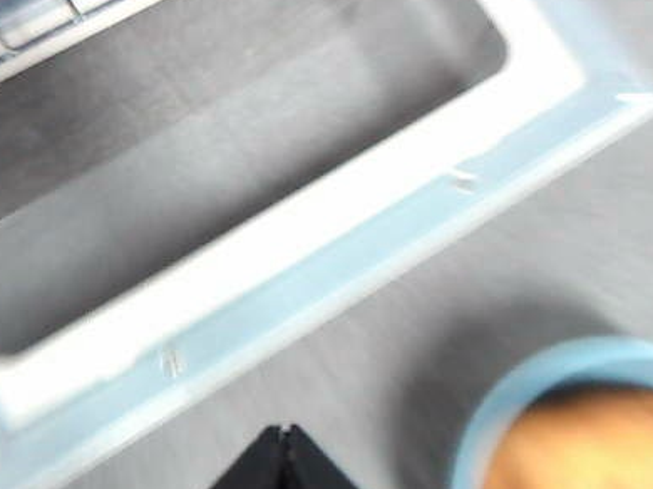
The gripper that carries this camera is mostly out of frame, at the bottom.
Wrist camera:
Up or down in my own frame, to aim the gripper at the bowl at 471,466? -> down
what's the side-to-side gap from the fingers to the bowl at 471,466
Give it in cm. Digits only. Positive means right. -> +6.7
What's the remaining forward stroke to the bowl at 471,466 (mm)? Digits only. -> 129
